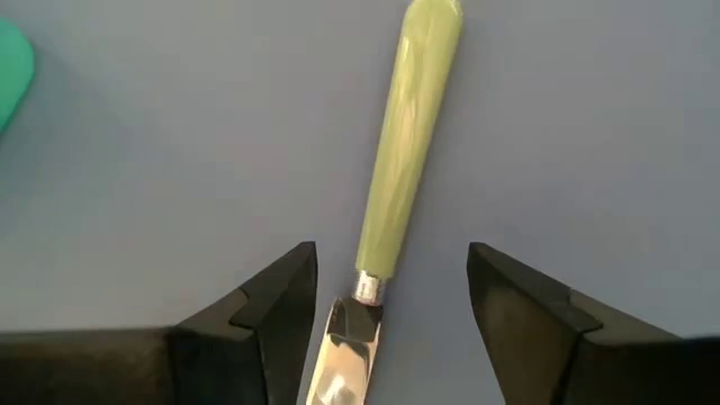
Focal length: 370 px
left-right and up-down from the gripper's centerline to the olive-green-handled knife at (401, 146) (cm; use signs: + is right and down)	(0.4, -3.0)
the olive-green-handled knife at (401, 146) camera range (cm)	11.9
